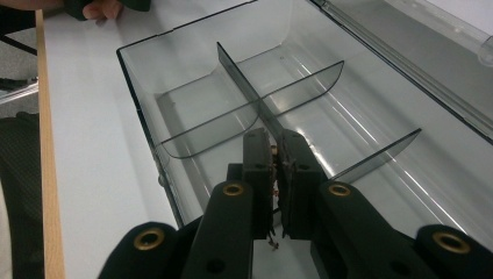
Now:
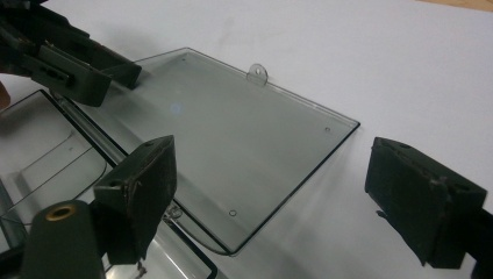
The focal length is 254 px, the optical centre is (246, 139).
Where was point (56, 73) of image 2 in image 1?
moved
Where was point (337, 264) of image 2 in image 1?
out of view
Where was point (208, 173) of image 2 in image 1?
[445, 129]
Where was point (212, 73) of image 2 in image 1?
[434, 26]
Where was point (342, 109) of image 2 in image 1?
out of view
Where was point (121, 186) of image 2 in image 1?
on the gripper
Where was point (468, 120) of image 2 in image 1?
out of view
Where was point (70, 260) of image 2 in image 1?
on the gripper
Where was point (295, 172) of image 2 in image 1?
out of view
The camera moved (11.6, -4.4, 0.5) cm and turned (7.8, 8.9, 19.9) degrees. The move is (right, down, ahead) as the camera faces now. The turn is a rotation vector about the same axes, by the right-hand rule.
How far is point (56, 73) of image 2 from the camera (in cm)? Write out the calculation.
In image 1: it moved, so can't triangulate
Depth ≈ 15.5 cm
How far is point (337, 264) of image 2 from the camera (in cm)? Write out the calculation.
In image 1: out of view, so can't triangulate
Depth ≈ 12.4 cm
